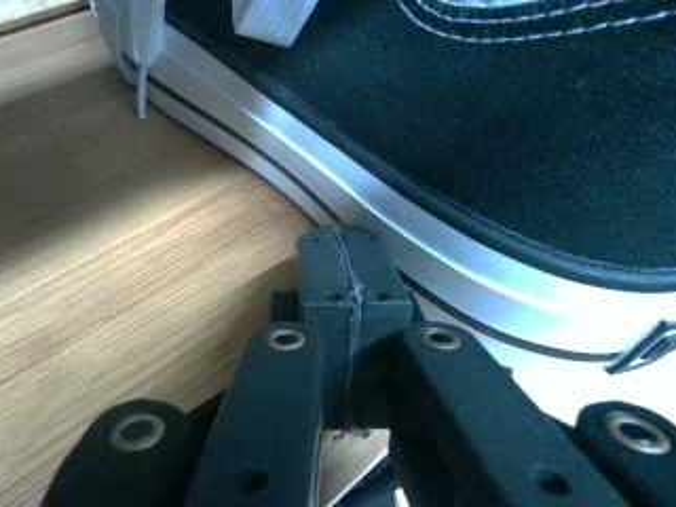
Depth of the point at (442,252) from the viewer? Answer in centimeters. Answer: 9.8 centimeters.
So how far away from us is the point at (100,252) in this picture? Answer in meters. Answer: 0.115 meters.
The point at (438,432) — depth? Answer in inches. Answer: 2.3 inches.
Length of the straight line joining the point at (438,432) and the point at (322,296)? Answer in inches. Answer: 1.1 inches.
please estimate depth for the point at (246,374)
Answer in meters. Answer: 0.062 meters.
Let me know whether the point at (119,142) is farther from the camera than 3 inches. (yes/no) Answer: Yes.
